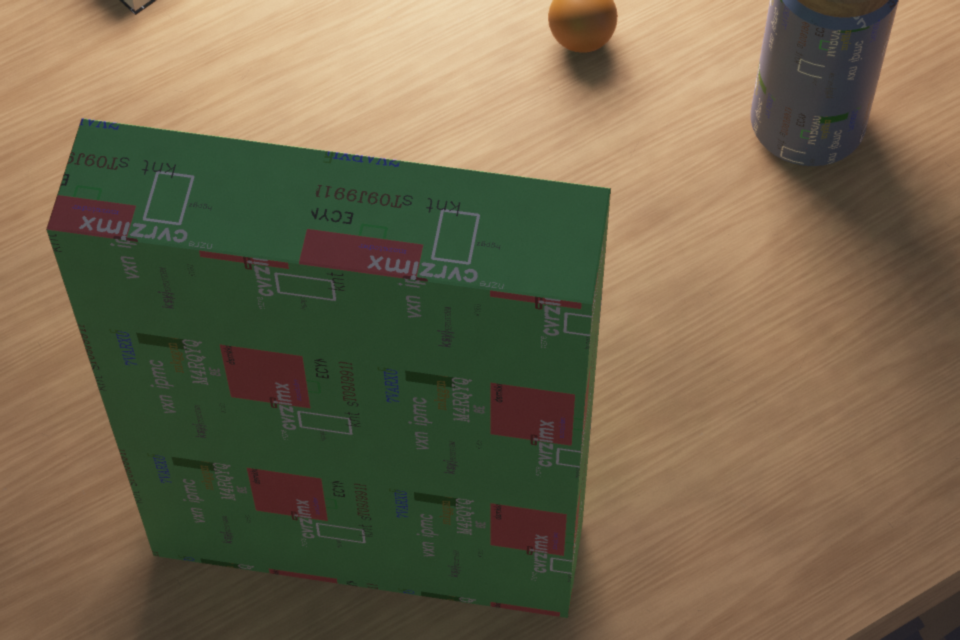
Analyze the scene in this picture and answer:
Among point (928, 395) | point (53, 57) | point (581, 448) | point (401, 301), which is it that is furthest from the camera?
point (53, 57)

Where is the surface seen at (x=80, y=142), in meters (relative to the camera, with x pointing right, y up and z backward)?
(-0.156, 0.069, -0.837)

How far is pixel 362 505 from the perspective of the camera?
98.5 cm

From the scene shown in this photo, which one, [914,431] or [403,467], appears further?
[914,431]

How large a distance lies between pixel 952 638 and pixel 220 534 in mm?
955

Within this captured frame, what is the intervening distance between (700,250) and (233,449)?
0.33m

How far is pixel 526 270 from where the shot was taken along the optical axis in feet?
2.65

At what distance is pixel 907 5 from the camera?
4.113ft

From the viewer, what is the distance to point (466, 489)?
0.95 m

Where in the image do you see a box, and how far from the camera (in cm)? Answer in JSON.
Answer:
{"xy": [341, 358], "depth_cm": 86.7}

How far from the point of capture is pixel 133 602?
1.06 meters

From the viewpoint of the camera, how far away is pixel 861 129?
118.0 cm

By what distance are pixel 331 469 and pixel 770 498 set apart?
25.4 centimetres

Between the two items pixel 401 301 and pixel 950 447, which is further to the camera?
pixel 950 447

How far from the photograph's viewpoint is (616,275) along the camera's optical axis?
3.807 ft

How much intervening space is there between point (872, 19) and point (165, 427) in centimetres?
41.6

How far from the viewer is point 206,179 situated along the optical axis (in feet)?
2.72

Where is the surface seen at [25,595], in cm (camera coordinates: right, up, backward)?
(-22.6, -13.7, -106.7)
